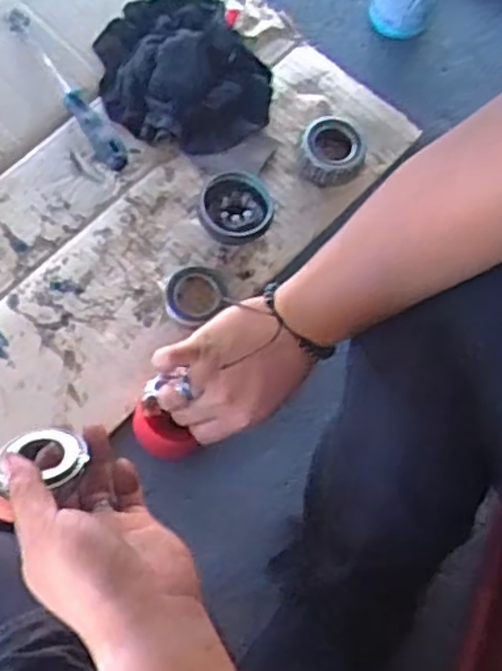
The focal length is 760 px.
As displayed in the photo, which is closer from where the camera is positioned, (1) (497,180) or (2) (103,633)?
(2) (103,633)

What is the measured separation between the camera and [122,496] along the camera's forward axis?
0.473m

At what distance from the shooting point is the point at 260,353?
1.875 ft

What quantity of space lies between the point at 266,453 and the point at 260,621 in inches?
6.40

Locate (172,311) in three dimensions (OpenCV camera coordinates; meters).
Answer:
(-0.074, -0.022, 0.704)

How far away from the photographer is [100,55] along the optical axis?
794 mm

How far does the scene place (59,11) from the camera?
2.583ft

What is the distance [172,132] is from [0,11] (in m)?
0.232

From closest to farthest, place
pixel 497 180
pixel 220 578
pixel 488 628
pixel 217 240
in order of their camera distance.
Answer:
pixel 497 180, pixel 488 628, pixel 220 578, pixel 217 240

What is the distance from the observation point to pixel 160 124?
77.5 centimetres

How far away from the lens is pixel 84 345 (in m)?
0.690

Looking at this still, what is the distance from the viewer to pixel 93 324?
2.300 ft

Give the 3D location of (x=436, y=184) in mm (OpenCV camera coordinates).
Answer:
(110, -90, 475)

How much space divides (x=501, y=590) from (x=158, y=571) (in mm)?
286

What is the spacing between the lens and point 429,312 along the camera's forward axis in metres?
0.548

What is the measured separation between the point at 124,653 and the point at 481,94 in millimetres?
718

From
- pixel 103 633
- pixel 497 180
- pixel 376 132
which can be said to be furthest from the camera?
pixel 376 132

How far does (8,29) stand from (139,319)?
352 mm

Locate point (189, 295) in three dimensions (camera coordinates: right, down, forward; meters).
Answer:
(-0.059, -0.037, 0.721)

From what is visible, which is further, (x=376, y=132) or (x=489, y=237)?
(x=376, y=132)

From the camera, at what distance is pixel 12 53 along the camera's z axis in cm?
78.7

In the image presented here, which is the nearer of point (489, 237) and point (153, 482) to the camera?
point (489, 237)

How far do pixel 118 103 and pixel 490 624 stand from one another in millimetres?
579
